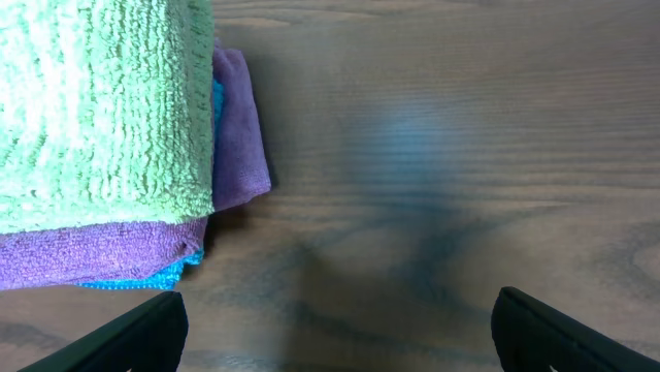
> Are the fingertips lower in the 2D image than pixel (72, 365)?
no
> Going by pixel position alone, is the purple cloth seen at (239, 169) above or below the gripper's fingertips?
above
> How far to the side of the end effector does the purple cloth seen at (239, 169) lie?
left by 0.054 meters
